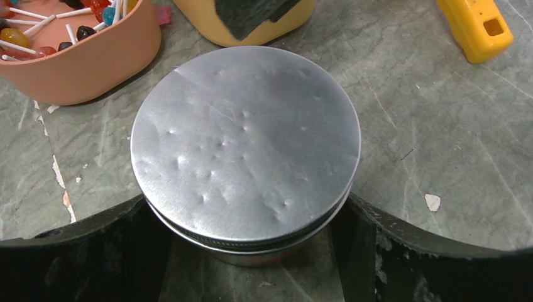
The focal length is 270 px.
How far are the tips of the gripper jaws from the yellow-orange scoop?
approximately 7.3 in
Looking at this frame, how far are the fingertips from the silver lid?
approximately 2.4 in
